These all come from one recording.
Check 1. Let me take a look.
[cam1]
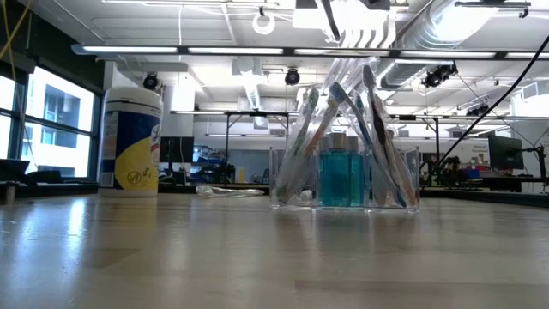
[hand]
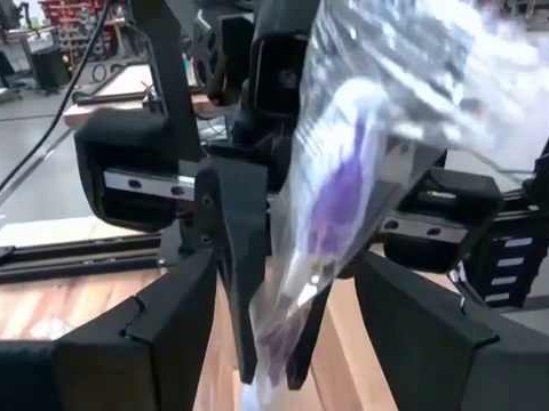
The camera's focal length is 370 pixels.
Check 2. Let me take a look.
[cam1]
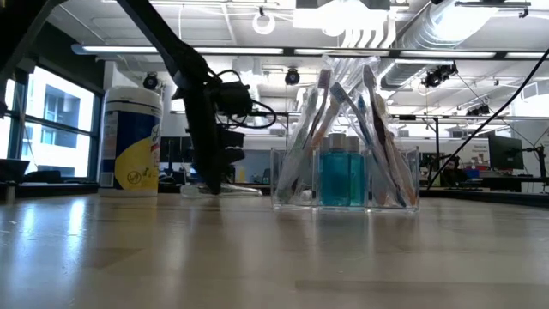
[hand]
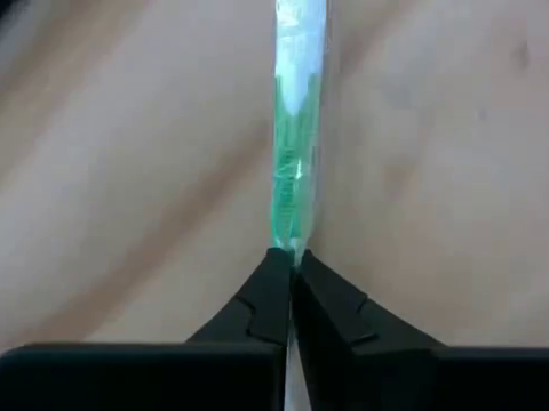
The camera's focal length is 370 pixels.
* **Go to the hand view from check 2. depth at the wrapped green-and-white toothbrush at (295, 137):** 10.2 cm
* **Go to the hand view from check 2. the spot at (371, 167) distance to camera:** 10.4 cm
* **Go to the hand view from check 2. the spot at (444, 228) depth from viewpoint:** 10.4 cm
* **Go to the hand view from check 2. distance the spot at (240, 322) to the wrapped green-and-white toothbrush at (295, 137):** 5.6 cm
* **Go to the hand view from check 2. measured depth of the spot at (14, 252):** 11.0 cm
